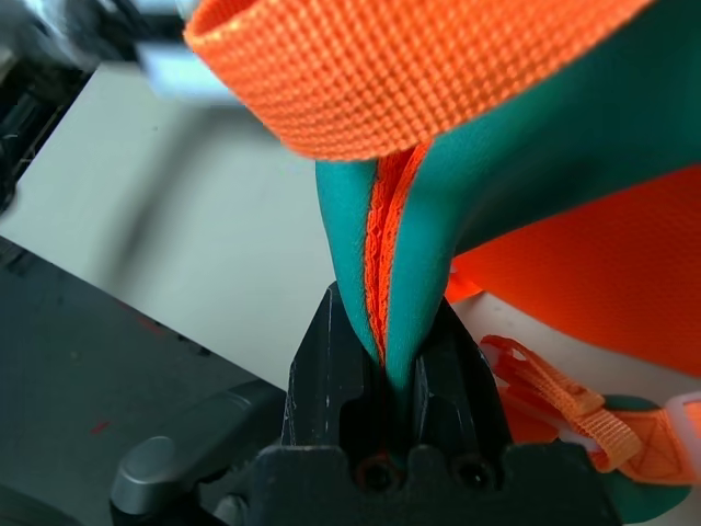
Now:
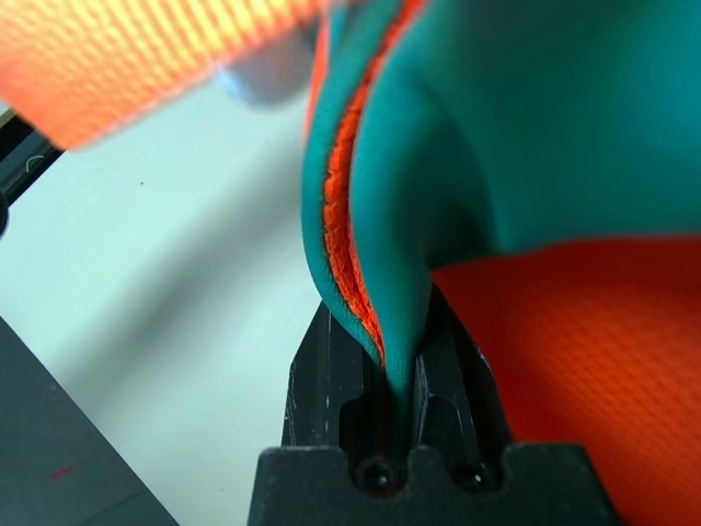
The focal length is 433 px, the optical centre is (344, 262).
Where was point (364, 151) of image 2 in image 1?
moved
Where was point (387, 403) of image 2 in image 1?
on the gripper
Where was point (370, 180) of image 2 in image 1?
moved
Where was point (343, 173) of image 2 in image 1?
moved
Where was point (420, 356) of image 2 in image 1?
on the gripper
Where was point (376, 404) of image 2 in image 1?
on the gripper
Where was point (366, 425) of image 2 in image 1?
on the gripper
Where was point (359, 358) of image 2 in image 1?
on the gripper
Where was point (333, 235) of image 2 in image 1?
moved
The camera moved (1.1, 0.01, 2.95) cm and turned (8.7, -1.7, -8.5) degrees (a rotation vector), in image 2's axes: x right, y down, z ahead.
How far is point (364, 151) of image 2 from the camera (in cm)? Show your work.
Same point in image 1: it moved, so can't triangulate
Depth ≈ 7.9 cm
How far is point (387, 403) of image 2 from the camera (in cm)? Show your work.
Same point in image 1: it moves with the camera, so can't triangulate
Depth ≈ 9.0 cm
